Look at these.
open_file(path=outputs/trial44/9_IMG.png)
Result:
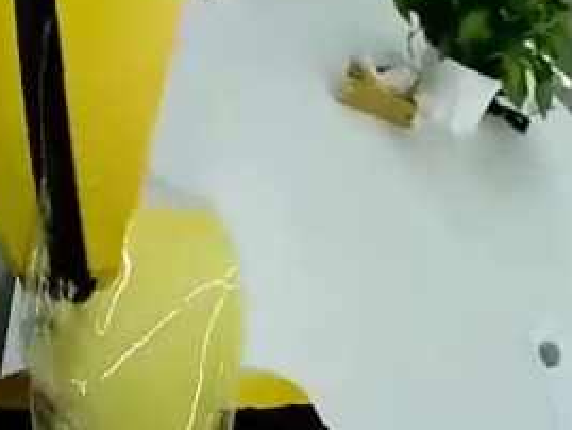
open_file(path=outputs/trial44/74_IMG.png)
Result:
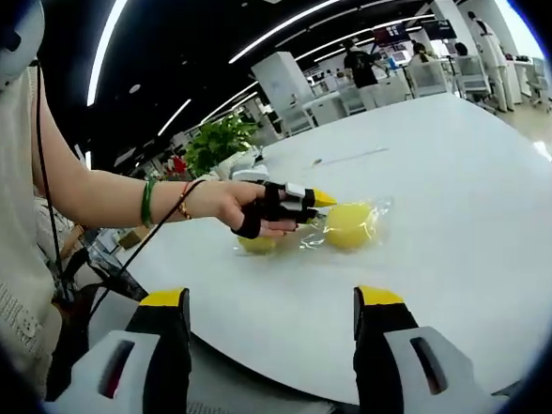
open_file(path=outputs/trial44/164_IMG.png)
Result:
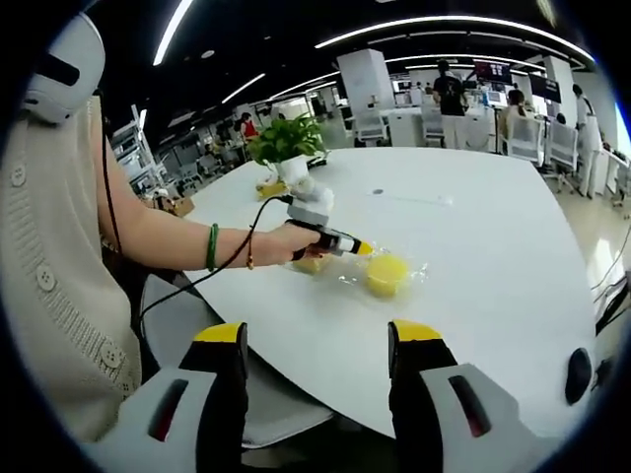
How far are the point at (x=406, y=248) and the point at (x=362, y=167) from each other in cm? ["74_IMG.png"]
29.4
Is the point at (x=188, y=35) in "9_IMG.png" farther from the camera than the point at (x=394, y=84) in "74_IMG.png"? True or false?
False
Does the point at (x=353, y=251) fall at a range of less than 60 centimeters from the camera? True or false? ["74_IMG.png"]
True
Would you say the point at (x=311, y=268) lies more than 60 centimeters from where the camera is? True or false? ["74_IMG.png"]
False
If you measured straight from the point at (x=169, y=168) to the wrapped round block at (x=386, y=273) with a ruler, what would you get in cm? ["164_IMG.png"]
645.0
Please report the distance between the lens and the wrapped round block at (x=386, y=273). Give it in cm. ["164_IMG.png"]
35.0
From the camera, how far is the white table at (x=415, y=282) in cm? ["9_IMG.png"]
51.6
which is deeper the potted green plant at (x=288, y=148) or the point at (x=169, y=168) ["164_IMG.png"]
point at (x=169, y=168)
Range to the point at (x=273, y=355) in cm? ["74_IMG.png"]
19.9
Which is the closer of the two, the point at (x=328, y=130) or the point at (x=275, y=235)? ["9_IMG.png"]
point at (x=275, y=235)
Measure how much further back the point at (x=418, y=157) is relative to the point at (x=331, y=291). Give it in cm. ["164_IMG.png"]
48.0
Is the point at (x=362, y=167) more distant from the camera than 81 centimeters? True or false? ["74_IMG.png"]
False
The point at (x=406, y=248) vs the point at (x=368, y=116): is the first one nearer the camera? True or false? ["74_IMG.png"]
True
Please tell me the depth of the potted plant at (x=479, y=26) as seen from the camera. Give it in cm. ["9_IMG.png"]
55.7
